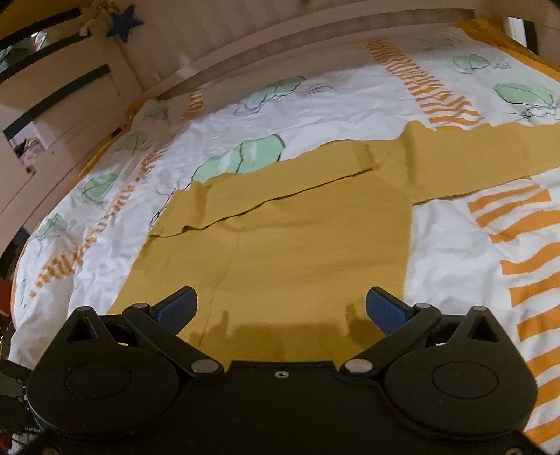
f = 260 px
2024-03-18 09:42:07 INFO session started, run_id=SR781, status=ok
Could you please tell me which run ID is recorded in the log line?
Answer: The run ID is SR781.
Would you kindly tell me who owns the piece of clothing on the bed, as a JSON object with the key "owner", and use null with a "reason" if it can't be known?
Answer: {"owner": null, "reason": "The photo does not show who owns the clothing."}
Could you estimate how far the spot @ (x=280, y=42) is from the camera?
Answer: ~927 millimetres.
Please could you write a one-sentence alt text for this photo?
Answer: A mustard-yellow long-sleeved garment lies spread out on a white bed cover with orange stripes and green leaf shapes, in front of an open black gripper.
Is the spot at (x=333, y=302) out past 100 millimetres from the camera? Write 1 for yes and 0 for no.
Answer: 1
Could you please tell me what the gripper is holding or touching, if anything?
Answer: The gripper does not appear to be holding anything, as its jaws are open with nothing gripped between them.
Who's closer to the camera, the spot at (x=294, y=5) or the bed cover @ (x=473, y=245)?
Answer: The bed cover @ (x=473, y=245).
